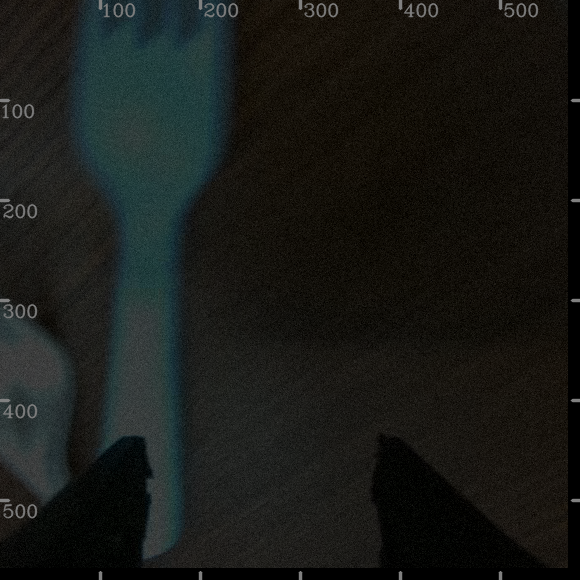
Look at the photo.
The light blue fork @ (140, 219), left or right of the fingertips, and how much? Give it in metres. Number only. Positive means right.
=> -0.024
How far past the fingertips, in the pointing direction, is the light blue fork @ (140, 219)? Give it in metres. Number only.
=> 0.032
